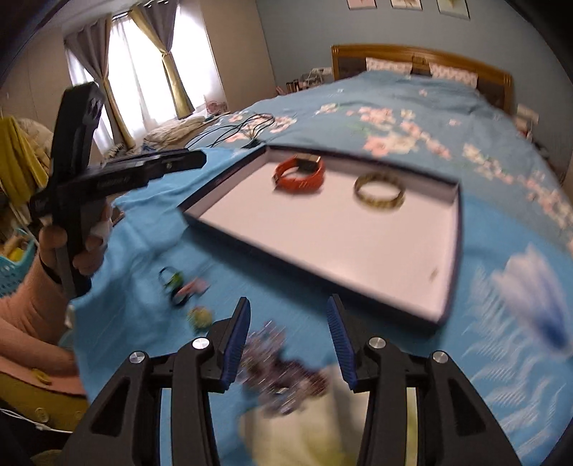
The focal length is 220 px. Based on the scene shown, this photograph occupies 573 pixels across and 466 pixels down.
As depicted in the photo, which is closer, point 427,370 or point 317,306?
point 427,370

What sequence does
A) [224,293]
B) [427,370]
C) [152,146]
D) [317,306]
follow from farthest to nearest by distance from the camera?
[152,146]
[224,293]
[317,306]
[427,370]

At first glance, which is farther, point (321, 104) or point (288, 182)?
point (321, 104)

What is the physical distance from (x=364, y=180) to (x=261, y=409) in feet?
0.861

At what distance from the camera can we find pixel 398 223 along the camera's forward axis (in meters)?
0.206

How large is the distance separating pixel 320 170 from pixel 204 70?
2.674 meters

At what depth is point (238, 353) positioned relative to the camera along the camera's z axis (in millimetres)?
86

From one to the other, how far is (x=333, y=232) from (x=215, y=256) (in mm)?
124

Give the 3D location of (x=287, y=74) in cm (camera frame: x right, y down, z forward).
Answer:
(-0.6, -219.0, 212.9)

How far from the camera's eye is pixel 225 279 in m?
0.200

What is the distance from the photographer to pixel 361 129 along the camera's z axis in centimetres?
48.9

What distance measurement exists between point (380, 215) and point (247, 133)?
30.44 inches

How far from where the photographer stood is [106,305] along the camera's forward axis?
0.200 m

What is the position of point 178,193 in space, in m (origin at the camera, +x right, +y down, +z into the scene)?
(-0.187, -0.094, 0.335)

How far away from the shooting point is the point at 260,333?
6.05 inches

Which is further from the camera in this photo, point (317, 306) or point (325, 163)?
point (325, 163)

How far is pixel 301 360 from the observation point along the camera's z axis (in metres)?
0.139

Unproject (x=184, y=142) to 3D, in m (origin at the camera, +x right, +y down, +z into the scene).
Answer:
(-1.037, -1.070, 1.859)

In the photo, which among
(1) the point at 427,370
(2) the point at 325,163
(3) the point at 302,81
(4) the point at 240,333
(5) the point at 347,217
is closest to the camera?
(1) the point at 427,370

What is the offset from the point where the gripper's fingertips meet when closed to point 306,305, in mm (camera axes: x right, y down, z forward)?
(13, 8, 39)

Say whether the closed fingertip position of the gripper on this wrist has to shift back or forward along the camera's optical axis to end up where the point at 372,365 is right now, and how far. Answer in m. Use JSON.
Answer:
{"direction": "back", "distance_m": 0.062}

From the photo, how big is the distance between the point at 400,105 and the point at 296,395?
1.025 meters

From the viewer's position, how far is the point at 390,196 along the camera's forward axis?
9.19 inches

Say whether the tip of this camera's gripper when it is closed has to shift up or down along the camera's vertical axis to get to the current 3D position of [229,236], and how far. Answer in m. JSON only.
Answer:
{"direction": "up", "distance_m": 0.048}

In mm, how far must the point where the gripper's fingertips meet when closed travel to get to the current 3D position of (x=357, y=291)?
44

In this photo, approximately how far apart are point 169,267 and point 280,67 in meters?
2.979

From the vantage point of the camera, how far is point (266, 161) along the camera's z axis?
345 millimetres
